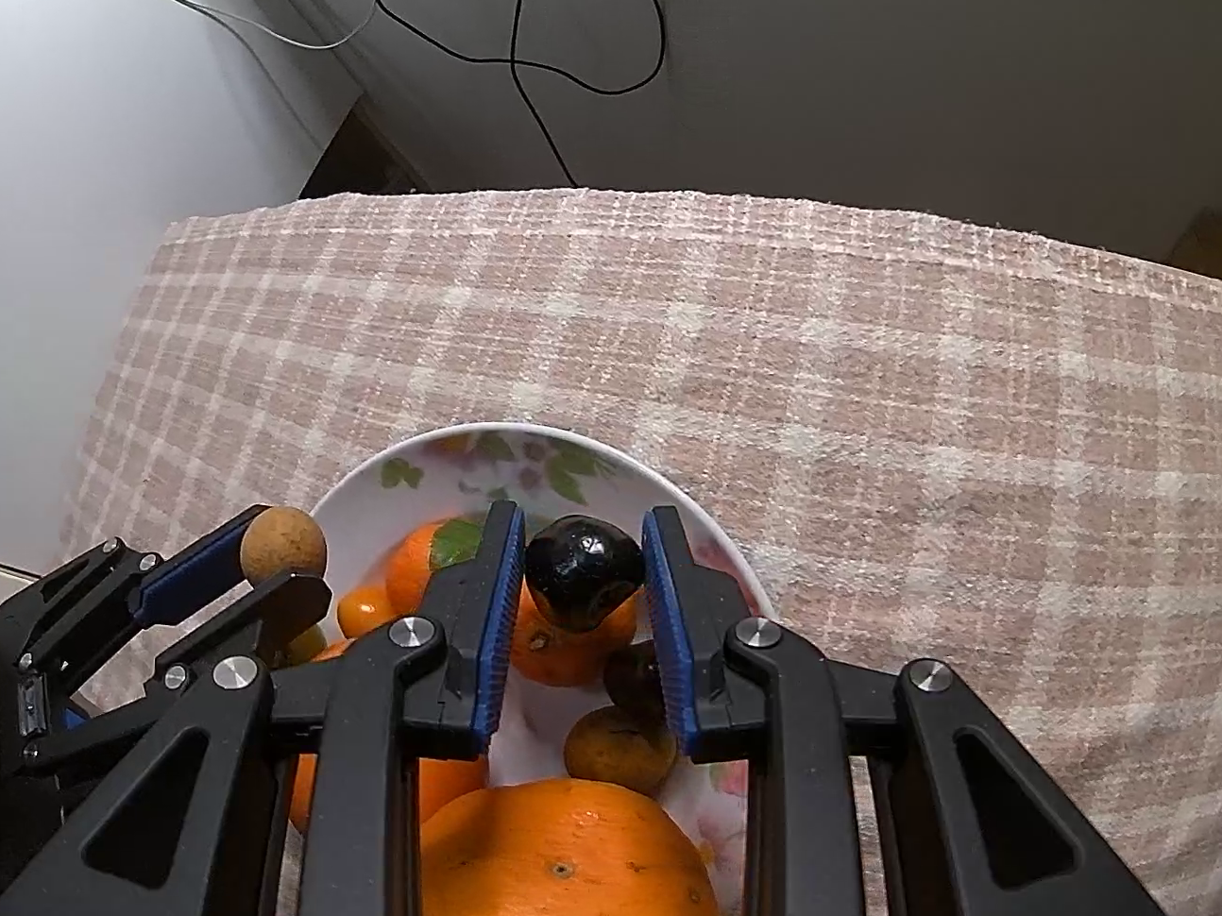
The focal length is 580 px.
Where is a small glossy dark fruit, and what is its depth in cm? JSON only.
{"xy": [585, 568], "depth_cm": 12.1}
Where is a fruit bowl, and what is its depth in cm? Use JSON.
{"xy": [455, 470], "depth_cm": 17.8}
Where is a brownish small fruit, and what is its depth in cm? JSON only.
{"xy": [612, 747], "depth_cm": 12.7}
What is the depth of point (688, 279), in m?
0.209
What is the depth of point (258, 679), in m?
0.066
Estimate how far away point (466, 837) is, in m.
0.089
